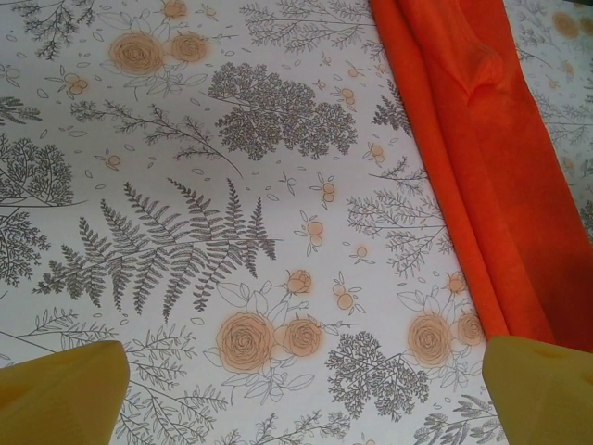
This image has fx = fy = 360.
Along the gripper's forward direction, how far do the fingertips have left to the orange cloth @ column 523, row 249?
21.0 centimeters
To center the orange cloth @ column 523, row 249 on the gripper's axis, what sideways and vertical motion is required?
right 19.9 centimeters, down 9.0 centimeters
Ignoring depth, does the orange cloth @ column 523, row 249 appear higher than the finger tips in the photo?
yes
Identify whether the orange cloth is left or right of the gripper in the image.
right
